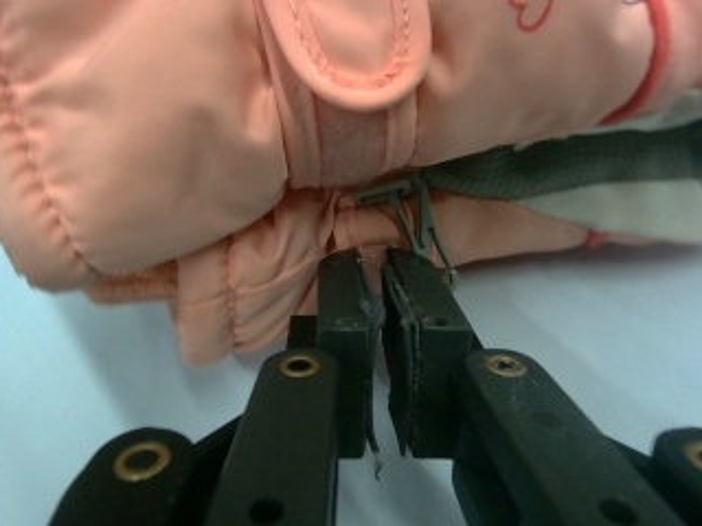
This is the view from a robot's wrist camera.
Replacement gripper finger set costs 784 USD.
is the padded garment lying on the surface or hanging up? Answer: It's lying on the surface.
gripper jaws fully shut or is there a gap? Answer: The jaws are slightly open, with a narrow gap between them.
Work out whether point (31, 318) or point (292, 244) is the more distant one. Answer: Of point (31, 318) and point (292, 244), the camera is farther from point (31, 318).
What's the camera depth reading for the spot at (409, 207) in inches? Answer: Seen from the camera, the spot at (409, 207) lies at a depth of 4.2 inches.
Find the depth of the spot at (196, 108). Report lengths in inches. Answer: The range from the camera to the spot at (196, 108) is 3.1 inches.
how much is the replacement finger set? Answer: The replacement finger set costs 784 USD.
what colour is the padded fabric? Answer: The padded fabric is a peachy pink.
